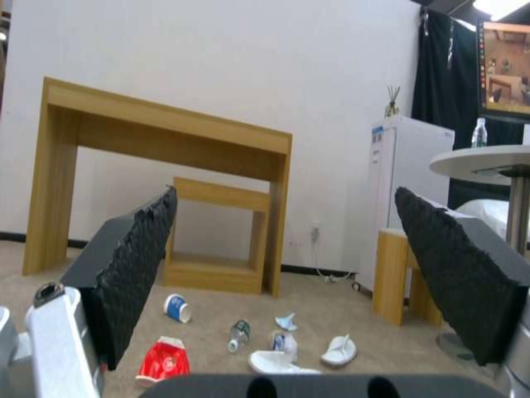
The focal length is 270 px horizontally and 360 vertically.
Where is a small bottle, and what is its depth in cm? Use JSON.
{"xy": [239, 334], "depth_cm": 109.0}
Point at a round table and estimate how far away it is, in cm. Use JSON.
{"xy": [486, 162], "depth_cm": 125.1}
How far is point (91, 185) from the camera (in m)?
2.052
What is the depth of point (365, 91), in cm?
261.7
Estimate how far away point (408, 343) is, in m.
1.384
